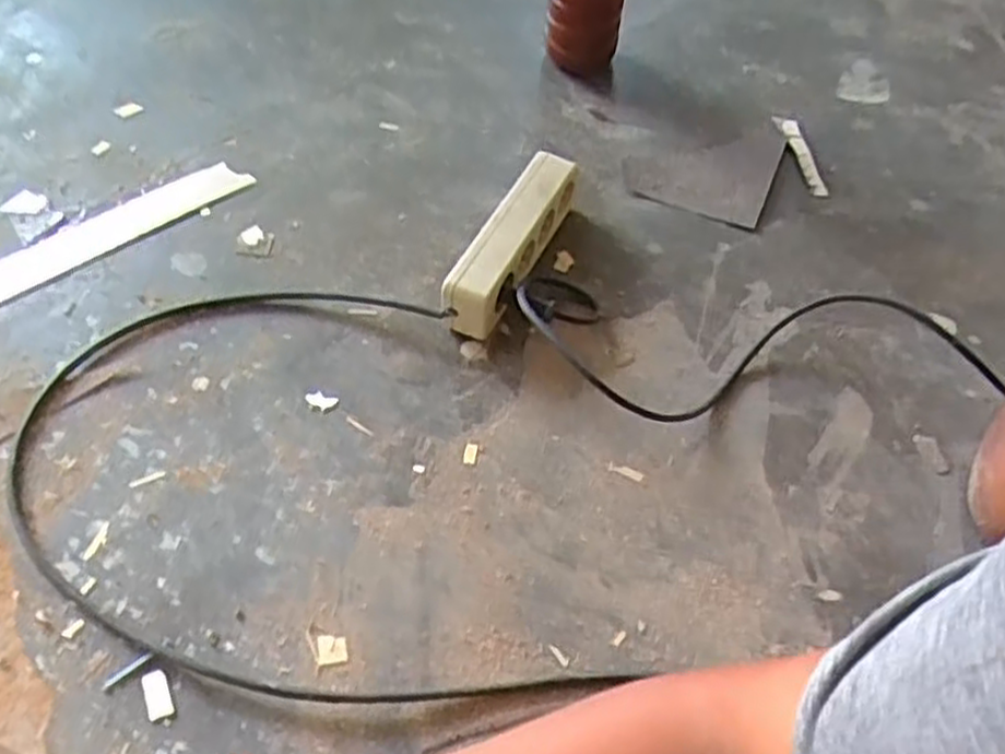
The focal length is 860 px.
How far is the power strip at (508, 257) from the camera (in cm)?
79.2
